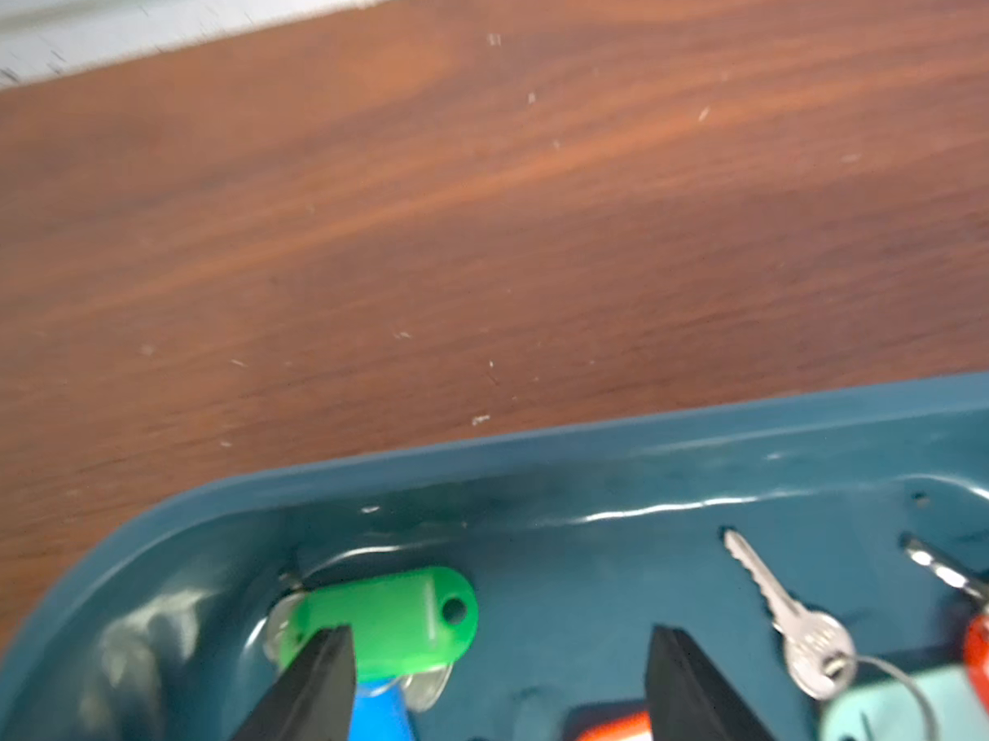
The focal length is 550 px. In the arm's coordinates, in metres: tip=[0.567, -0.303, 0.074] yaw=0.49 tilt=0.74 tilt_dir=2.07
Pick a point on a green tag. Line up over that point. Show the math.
Green tag: pixel (392, 616)
Going straight down, the gripper lands at: (490, 590)
Error right in the picture: about -0.023 m
Error up in the picture: about -0.003 m
Picture right, in the arm's axes = (cos(yaw), sin(yaw)) = (cos(0.49), sin(0.49)) = (0.882, 0.471)
Picture up, in the arm's axes = (-sin(yaw), cos(yaw)) = (-0.471, 0.882)
Move = error right * picture right + error up * picture up = -0.023 * (0.882, 0.471) + (-0.003) * (-0.471, 0.882) = (-0.019, -0.013) m
Target = tip + move = (0.567, -0.303) + (-0.019, -0.013) = (0.548, -0.316) m
Length of the move = sqrt((-0.019)^2 + (-0.013)^2) = 0.023 m
Lined up before the move (within 0.02 m)? 0.023 >= 0.02, so no
